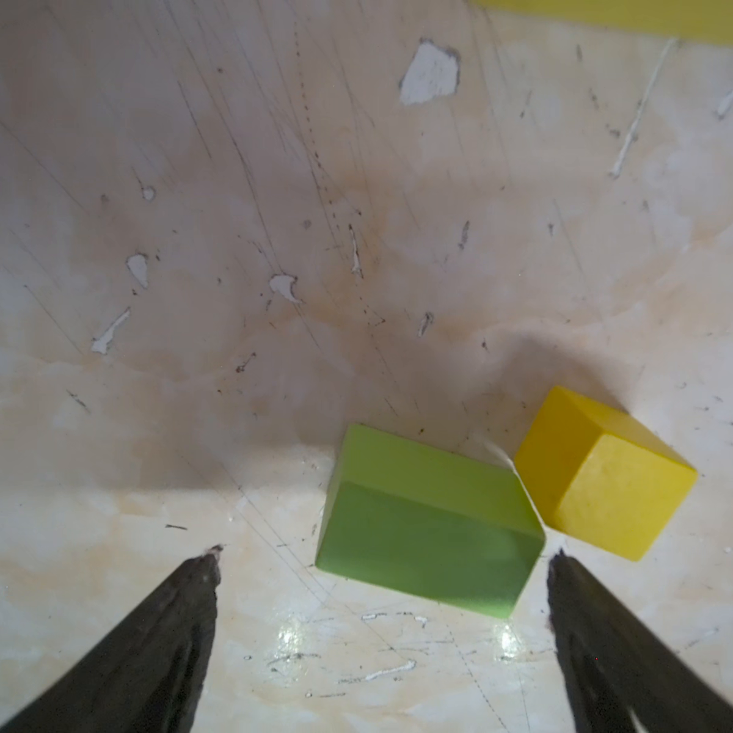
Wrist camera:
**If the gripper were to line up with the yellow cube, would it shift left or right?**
The yellow cube is positioned to the gripper's right.

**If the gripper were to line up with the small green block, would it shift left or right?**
The small green block is positioned to the gripper's right.

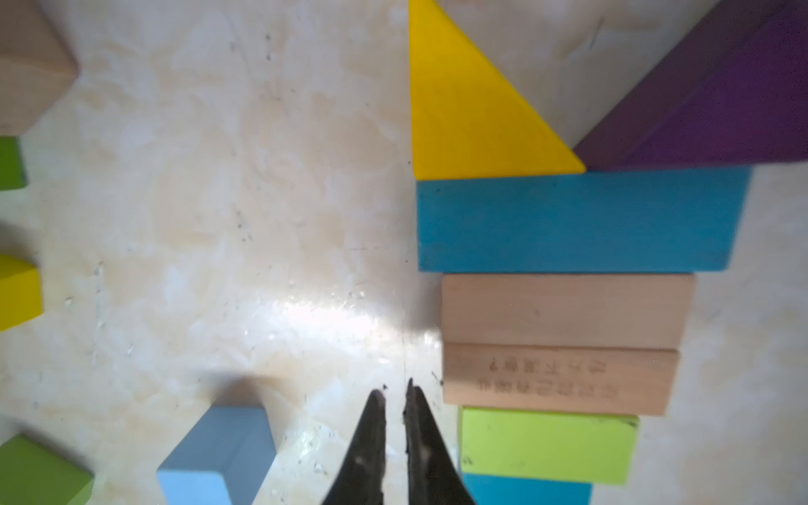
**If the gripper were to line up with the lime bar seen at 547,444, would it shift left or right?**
The lime bar seen at 547,444 is positioned to the gripper's right.

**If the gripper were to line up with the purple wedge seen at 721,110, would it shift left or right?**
The purple wedge seen at 721,110 is positioned to the gripper's right.

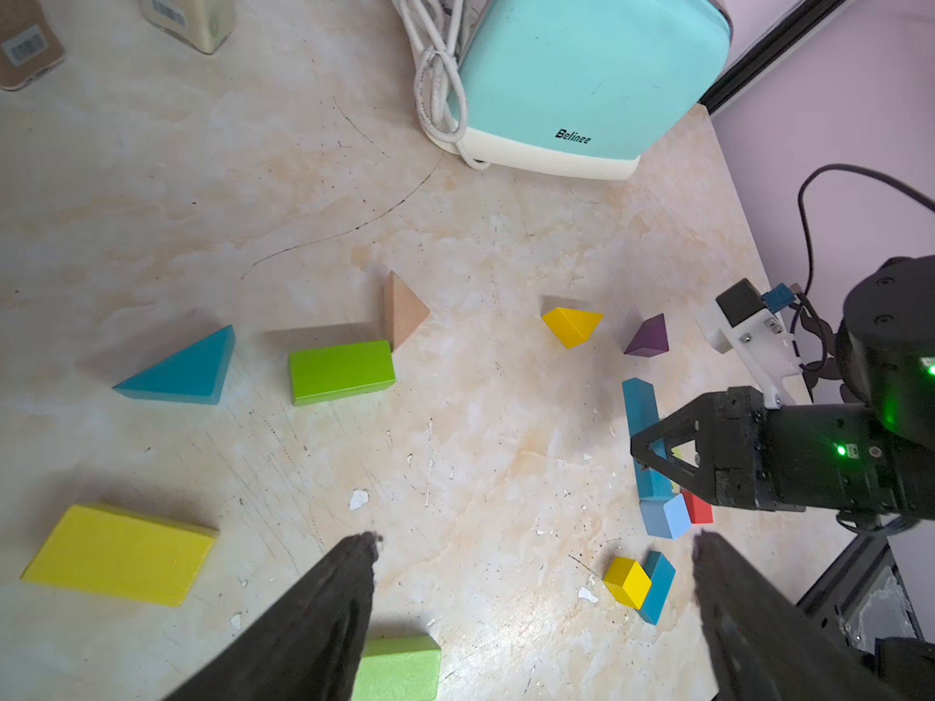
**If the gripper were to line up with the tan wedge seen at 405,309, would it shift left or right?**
The tan wedge seen at 405,309 is positioned to the gripper's left.

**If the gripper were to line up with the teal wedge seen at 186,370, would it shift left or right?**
The teal wedge seen at 186,370 is positioned to the gripper's left.

